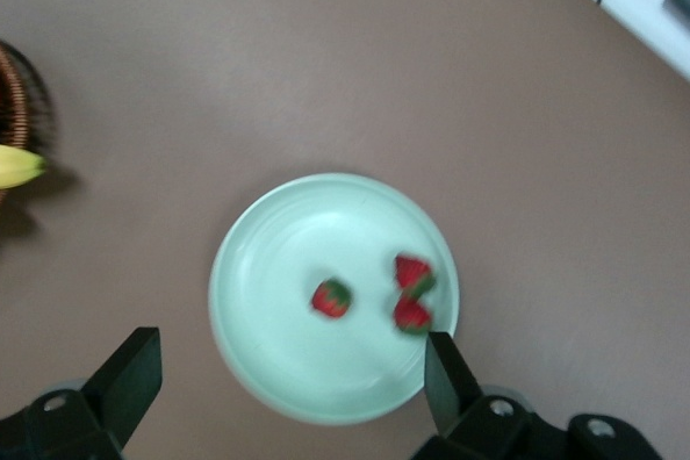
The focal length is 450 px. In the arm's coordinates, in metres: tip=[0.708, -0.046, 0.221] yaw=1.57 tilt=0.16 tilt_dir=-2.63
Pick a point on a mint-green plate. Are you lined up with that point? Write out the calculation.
Mint-green plate: pixel (316, 367)
Where the gripper would land: (331, 272)
Error right in the image ≈ -0.015 m
Error up in the image ≈ -0.080 m
Image right, in the arm's axes = (cos(yaw), sin(yaw)) = (cos(1.57), sin(1.57)) = (0.001, 1.000)
Image up, in the arm's axes = (-sin(yaw), cos(yaw)) = (-1.000, 0.001)
Move = error right × image right + error up × image up = -0.015 × (0.001, 1.000) + (-0.080) × (-1.000, 0.001) = (0.080, -0.015) m
New position = tip + move = (0.708, -0.046) + (0.080, -0.015) = (0.788, -0.061) m
Length of the move = √(0.080² + (-0.015)²) = 0.081 m
Lined up (within 0.02 m)? 0.081 ≥ 0.02, so no
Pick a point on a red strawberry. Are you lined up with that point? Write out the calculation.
Red strawberry: pixel (332, 296)
Where the gripper would land: (331, 272)
Error right in the image ≈ 0.002 m
Error up in the image ≈ -0.015 m
Image right, in the arm's axes = (cos(yaw), sin(yaw)) = (cos(1.57), sin(1.57)) = (0.001, 1.000)
Image up, in the arm's axes = (-sin(yaw), cos(yaw)) = (-1.000, 0.001)
Move = error right × image right + error up × image up = 0.002 × (0.001, 1.000) + (-0.015) × (-1.000, 0.001) = (0.015, 0.002) m
New position = tip + move = (0.708, -0.046) + (0.015, 0.002) = (0.723, -0.044) m
Length of the move = √(0.015² + 0.002²) = 0.015 m
Lined up (within 0.02 m)? 0.015 < 0.02, so yes
